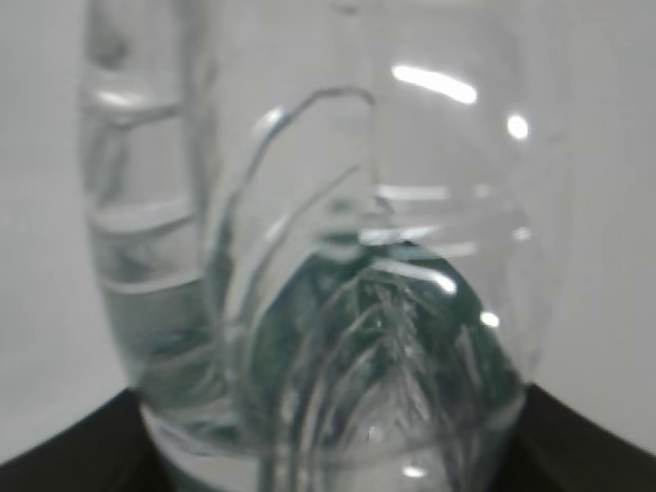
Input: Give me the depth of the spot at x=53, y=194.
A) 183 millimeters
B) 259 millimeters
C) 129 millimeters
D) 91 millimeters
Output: B
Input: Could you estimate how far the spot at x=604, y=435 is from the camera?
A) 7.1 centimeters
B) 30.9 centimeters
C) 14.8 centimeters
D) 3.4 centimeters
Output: A
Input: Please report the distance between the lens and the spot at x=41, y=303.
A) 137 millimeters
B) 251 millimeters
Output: B
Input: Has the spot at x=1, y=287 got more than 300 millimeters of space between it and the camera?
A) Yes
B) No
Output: B
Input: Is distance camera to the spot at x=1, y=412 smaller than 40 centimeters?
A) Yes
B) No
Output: A
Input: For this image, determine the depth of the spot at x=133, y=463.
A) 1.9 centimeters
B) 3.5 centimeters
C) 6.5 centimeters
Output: C
